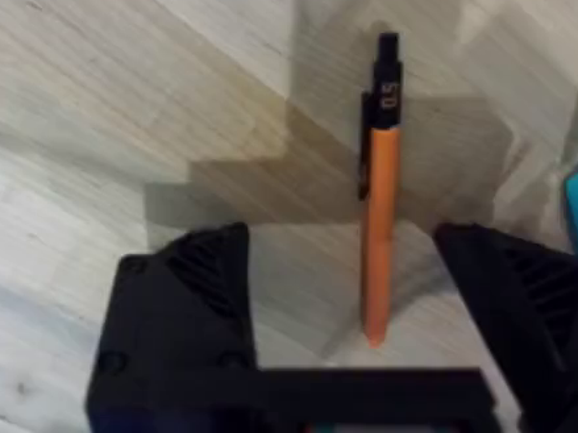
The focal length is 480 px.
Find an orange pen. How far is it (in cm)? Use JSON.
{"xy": [382, 101], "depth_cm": 16.8}
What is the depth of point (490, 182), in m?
0.197
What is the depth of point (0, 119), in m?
0.178
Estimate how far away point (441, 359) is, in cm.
24.5
